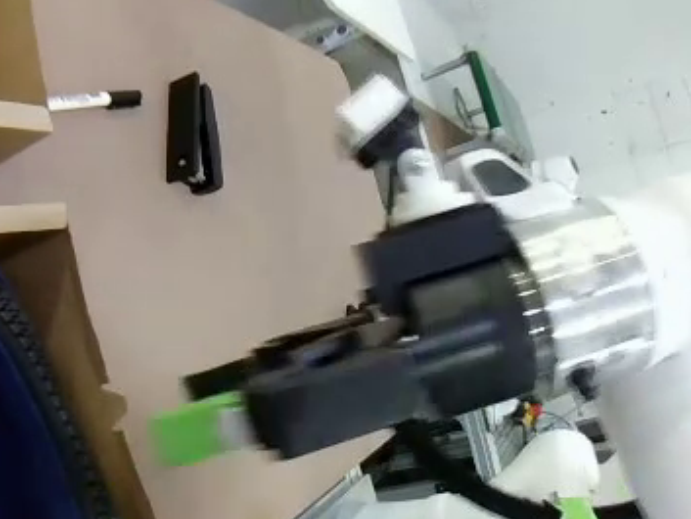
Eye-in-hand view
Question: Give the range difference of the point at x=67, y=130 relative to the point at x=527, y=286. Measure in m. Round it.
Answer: 0.24

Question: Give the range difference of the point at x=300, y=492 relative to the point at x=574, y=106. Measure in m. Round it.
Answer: -2.86

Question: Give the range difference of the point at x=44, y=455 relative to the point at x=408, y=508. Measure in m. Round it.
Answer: -0.68

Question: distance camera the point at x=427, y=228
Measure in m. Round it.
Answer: 0.31

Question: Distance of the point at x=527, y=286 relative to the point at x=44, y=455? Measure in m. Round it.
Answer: 0.24

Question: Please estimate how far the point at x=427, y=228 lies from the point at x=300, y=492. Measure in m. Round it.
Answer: 0.48

